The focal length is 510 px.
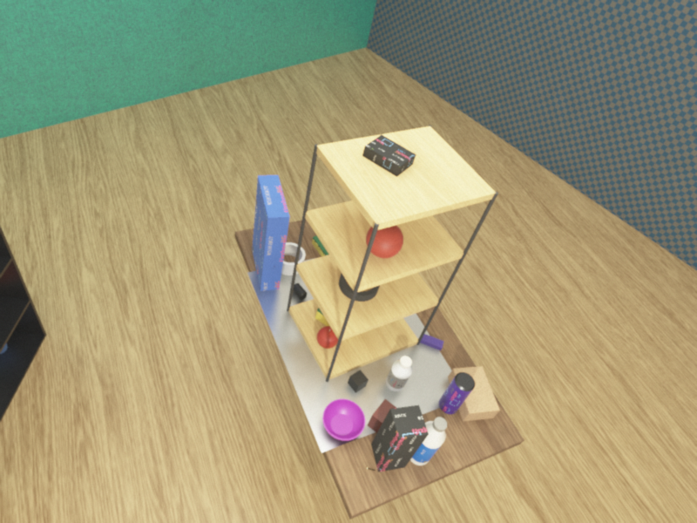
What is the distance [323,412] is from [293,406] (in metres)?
1.027

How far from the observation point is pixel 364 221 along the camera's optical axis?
1.209 m

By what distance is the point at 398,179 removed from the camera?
3.392ft

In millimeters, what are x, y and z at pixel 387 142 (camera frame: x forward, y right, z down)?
(1067, 81, -247)

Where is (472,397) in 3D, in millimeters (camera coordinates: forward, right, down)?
(1341, 324, 356)

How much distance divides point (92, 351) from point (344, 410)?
1.436m

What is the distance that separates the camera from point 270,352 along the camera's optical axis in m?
2.383

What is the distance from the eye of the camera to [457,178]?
107.7 cm

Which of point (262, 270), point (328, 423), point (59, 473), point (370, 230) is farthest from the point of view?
point (59, 473)

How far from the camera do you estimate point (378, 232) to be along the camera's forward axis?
3.578 feet

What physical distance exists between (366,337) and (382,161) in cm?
58.0

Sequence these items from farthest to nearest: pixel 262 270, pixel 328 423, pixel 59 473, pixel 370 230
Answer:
pixel 59 473, pixel 262 270, pixel 328 423, pixel 370 230

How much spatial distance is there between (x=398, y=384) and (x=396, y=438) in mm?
261

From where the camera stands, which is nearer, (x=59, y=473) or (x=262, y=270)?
(x=262, y=270)

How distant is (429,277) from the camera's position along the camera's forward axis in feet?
9.514

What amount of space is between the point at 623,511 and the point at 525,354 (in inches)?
31.17

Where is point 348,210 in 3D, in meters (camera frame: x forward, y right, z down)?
(1.225, 0.001, -0.122)

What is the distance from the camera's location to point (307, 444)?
2.127 m

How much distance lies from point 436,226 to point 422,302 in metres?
0.206

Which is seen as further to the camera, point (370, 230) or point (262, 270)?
point (262, 270)

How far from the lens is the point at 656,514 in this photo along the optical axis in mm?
2210

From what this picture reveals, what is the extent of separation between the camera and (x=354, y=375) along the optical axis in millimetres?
1333

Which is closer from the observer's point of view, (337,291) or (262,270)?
(337,291)
